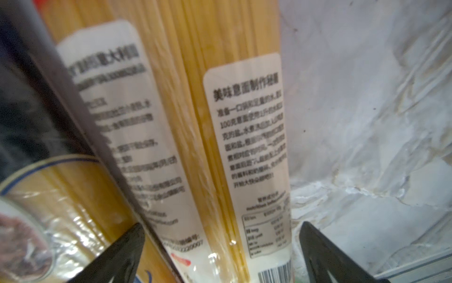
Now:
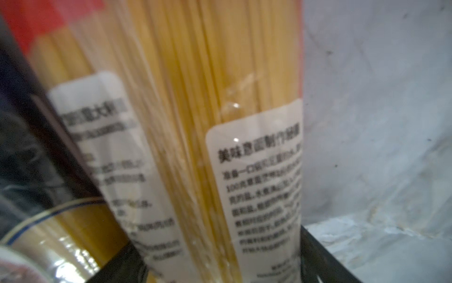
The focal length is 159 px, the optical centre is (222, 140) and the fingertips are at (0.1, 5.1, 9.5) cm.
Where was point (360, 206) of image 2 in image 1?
[325, 168]
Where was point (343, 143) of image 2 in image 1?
[309, 110]
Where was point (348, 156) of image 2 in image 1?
[314, 122]
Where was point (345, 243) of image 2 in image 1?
[314, 204]
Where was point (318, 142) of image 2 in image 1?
[289, 109]
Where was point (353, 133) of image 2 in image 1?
[317, 100]
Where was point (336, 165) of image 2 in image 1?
[305, 130]
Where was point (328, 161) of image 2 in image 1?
[298, 127]
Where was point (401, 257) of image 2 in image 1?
[360, 215]
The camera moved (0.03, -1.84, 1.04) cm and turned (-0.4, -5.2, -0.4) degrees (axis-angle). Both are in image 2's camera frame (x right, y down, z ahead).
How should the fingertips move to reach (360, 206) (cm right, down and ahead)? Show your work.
Same point in image 1: (325, 168)
Lens distortion: small
Corrected for the turn = (325, 168) rotated by (0.4, 5.2, 0.4) degrees = (346, 170)
Parallax in y = 170 − 206 = -36 px
Pixels from centre = 170 − 140 = 30 px
Depth = (focal length × move down − pixels from centre × move ahead) ÷ parallax = (159 × (-1.84) − 30 × 1.04) ÷ (-36) = (-292.56 − 31.2) ÷ (-36) = -323.76 ÷ (-36) = 9.0 cm
Right of the camera ≈ 7.8 cm
Down from the camera ≈ 3.5 cm
From the fingertips = (right, down, depth) − fingertips = (7.8, 3.5, 9.0) − (0.1, 5.1, 9.5) = (7.7, -1.6, -0.5) cm
Between the fingers? no
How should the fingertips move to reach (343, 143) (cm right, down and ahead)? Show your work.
Same point in image 1: (309, 110)
Lens distortion: small
Corrected for the turn = (309, 110) rotated by (0.4, 5.2, 0.4) degrees = (329, 108)
Parallax in y = 108 − 143 = -35 px
Pixels from centre = 108 − 140 = -32 px
Depth = (focal length × move down − pixels from centre × move ahead) ÷ parallax = (159 × (-1.84) − (-32) × 1.04) ÷ (-35) = (-292.56 − (-33.28)) ÷ (-35) = -259.28 ÷ (-35) = 7.4 cm
Right of the camera = (x − centre x) × depth ÷ focal length = (343 − 222) × 7.4 ÷ 159 = 5.6 cm
Down from the camera = (y − centre y) × depth ÷ focal length = (143 − 140) × 7.4 ÷ 159 = 0.1 cm
From the fingertips = (right, down, depth) − fingertips = (5.6, 0.1, 7.4) − (0.1, 5.1, 9.5) = (5.5, -5.0, -2.1) cm
Between the fingers? no
